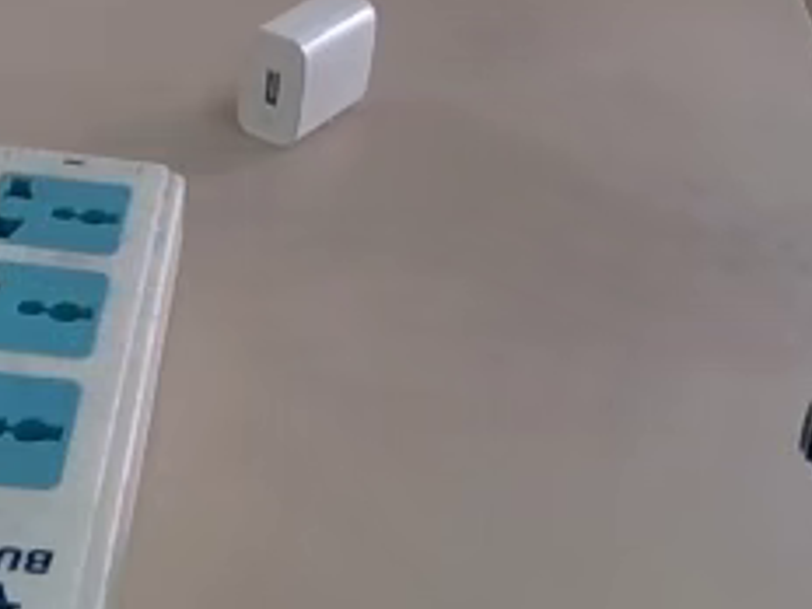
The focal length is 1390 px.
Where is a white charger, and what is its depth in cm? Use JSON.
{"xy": [306, 71], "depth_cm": 40.8}
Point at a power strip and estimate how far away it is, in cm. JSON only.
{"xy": [19, 351], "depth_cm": 27.1}
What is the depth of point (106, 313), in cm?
28.5
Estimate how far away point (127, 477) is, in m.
0.251
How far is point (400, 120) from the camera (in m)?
0.448
